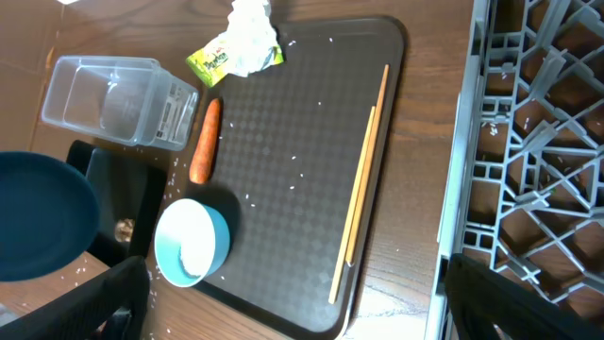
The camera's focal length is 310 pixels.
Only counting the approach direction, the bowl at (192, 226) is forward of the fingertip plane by 31.0 cm.
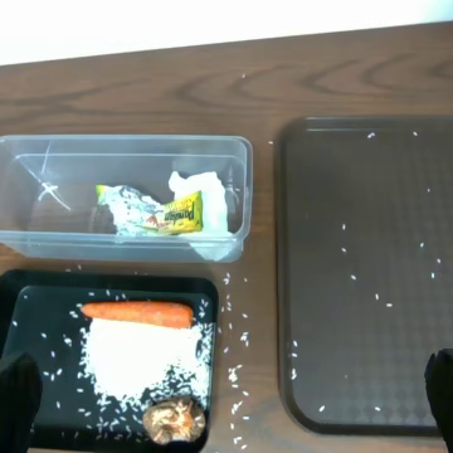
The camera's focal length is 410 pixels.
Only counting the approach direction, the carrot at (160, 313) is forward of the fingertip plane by 30.4 cm.
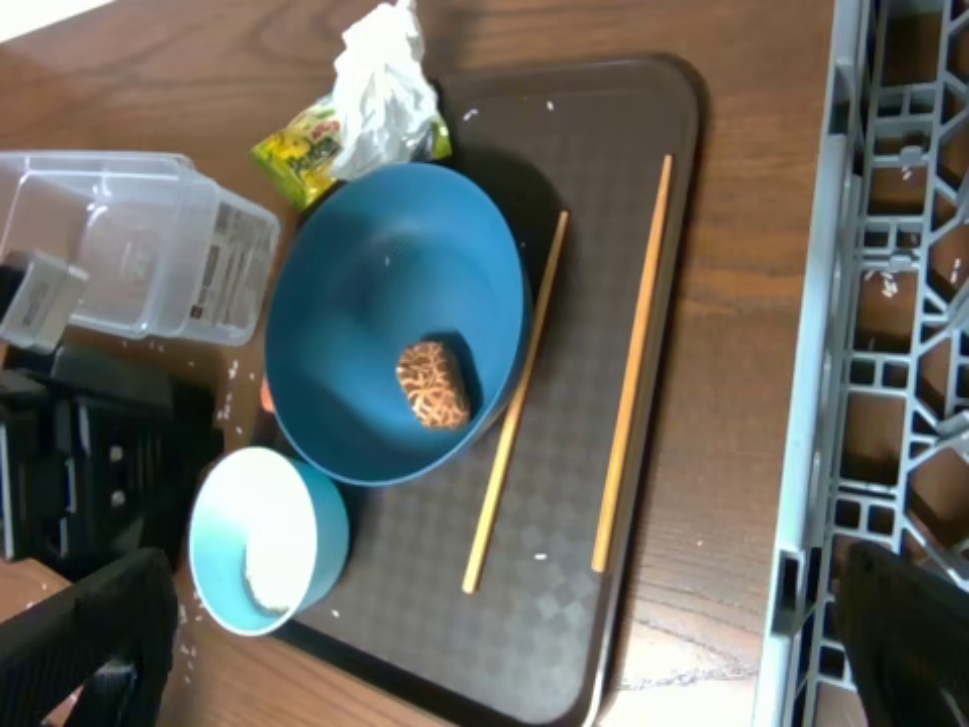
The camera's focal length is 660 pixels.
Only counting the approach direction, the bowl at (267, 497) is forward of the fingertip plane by 30.7 cm.
